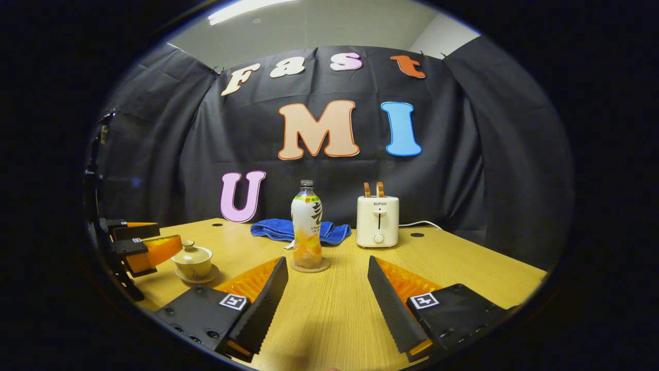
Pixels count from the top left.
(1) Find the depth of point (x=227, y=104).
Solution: Its depth is about 0.769 m.
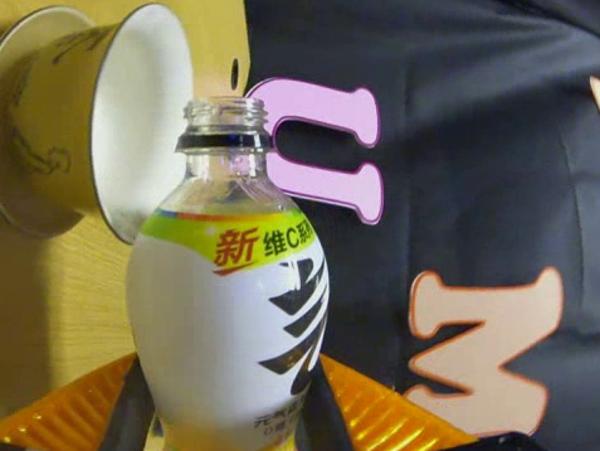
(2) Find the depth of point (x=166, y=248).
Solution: Its depth is about 0.101 m.
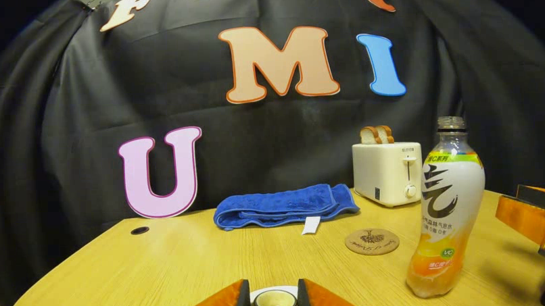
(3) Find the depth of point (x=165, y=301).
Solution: Its depth is about 0.177 m.
